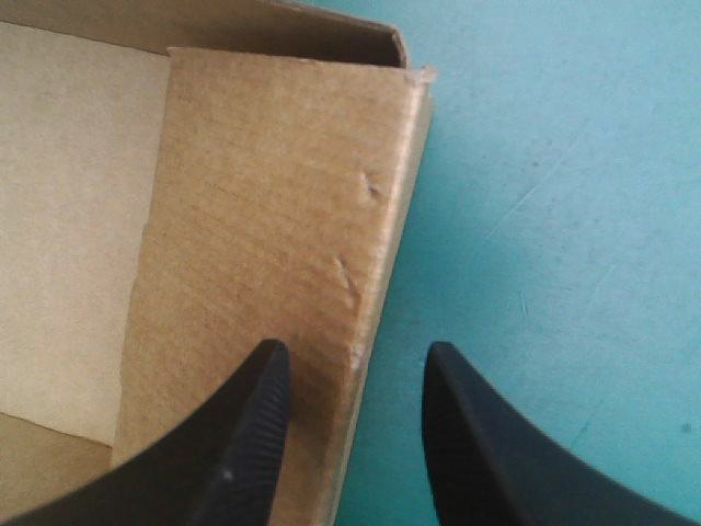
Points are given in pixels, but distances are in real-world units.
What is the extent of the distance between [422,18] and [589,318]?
0.132m

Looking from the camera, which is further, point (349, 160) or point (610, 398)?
point (610, 398)

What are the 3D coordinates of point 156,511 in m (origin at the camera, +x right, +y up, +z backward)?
(-0.021, -0.030, -0.060)

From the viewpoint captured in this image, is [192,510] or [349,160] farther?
[349,160]

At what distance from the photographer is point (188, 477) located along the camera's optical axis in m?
0.069

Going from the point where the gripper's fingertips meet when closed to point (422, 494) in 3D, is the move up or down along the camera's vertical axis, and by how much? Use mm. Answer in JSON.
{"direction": "down", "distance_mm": 76}

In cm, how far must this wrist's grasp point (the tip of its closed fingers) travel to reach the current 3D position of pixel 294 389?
1.6

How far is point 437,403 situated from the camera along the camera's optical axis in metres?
0.104

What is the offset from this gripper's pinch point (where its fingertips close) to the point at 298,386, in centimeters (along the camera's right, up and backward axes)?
(-1.3, -0.3, -0.5)

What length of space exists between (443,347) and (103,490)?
70 millimetres

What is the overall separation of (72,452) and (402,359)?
0.151m

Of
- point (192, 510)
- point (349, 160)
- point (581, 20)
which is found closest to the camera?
point (192, 510)

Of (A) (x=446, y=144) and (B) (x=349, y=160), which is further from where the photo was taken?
(A) (x=446, y=144)

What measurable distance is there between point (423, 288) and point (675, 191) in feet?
0.325

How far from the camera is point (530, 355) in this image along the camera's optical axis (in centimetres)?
21.6

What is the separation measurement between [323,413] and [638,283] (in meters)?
0.145

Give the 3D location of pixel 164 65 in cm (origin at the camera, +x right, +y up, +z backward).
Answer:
(-7.5, 7.0, -22.1)

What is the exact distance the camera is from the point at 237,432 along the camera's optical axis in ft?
0.265

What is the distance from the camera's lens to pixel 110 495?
0.209 ft

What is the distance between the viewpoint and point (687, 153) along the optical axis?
0.653 feet

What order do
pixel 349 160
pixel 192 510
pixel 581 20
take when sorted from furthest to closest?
pixel 581 20 > pixel 349 160 > pixel 192 510

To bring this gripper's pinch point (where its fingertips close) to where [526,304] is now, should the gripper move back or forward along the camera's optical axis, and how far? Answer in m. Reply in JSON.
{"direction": "forward", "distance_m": 0.091}

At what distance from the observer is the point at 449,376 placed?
0.100 m

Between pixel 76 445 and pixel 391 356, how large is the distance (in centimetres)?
14.7

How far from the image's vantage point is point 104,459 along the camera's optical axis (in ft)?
0.786

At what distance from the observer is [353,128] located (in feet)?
0.382

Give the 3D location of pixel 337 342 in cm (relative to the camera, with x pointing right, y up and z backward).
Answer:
(-0.3, -2.3, -11.8)
